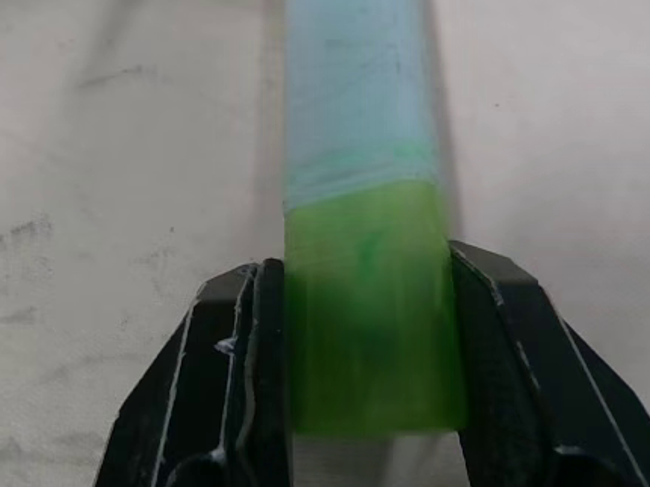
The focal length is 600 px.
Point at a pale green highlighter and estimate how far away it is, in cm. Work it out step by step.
Position in the image: (360, 148)
Opposite edges: (285, 152), (437, 139)
Span in pixels = √((437 − 285)² + (152 − 139)²) = 153 px
True span ≈ 2.5 cm
Depth = focal length × true span ÷ span in pixels = 600 × 2.5 ÷ 153 = 9.8 cm
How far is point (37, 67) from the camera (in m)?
0.135
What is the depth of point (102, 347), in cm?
10.6
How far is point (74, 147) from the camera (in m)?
0.125
